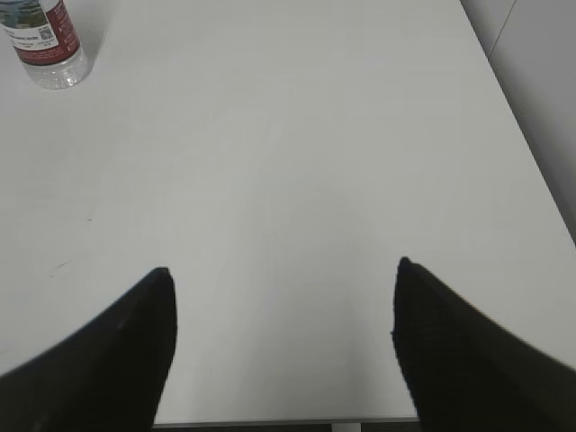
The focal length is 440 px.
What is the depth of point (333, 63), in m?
0.479
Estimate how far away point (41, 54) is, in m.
0.402
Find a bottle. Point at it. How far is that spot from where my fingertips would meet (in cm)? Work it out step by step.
Where the fingertips would meet: pixel (285, 292), depth ~ 12.1 cm
Bottle: pixel (39, 27), depth ~ 38.2 cm
Ahead = object depth - fingertip depth = 38.2 - 12.1 = 26.1 cm
Right of the fingertips ~ -21.4 cm
Down from the fingertips ~ -17.4 cm
Distance = sqrt(ahead**2 + right**2 + down**2) = sqrt(26.1**2 + (-21.4)**2 + (-17.4)**2) = 38.0 cm
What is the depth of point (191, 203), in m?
0.369
